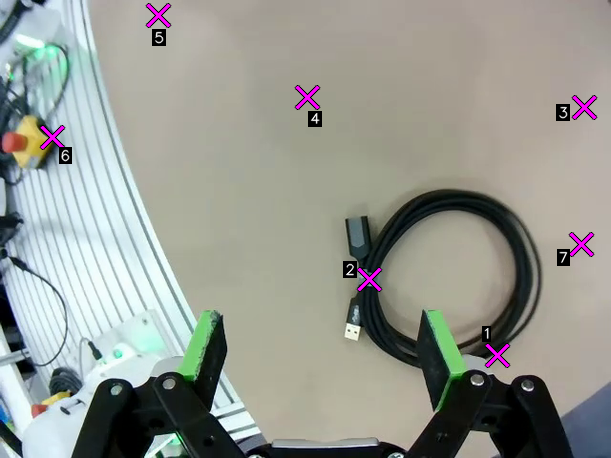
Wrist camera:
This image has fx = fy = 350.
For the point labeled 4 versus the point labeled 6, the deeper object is the point labeled 6.
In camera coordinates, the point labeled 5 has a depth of 0.318 m.
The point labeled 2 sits 0.257 m from the camera.
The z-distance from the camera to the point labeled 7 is 0.242 m.
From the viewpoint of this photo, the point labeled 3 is 0.236 m away.
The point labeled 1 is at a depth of 0.258 m.
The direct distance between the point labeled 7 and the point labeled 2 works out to 0.204 m.
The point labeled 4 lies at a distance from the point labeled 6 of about 0.546 m.
